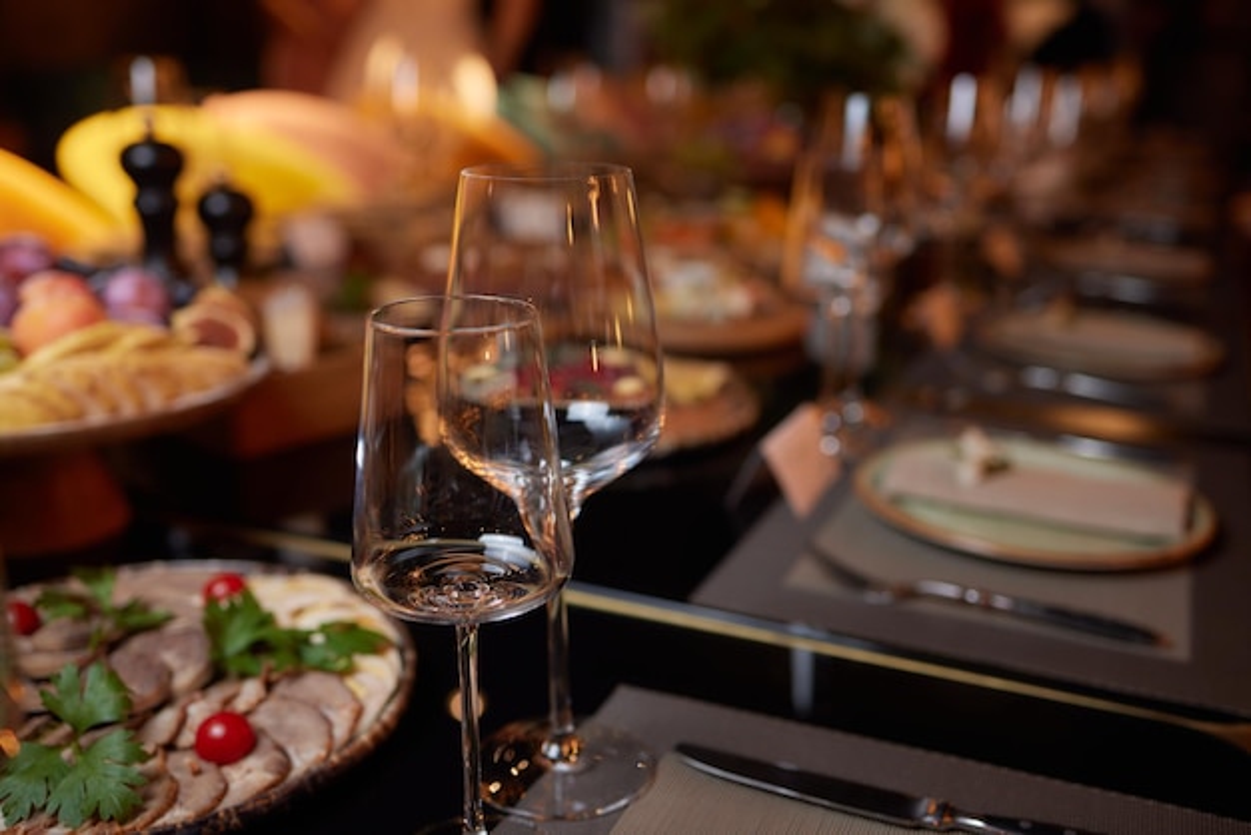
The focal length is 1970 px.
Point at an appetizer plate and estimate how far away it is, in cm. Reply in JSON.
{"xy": [1032, 530], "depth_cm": 106.5}
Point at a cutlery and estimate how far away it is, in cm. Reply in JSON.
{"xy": [982, 602], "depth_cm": 99.9}
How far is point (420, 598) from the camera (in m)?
0.762
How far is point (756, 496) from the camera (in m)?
1.160
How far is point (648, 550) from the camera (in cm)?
108.1
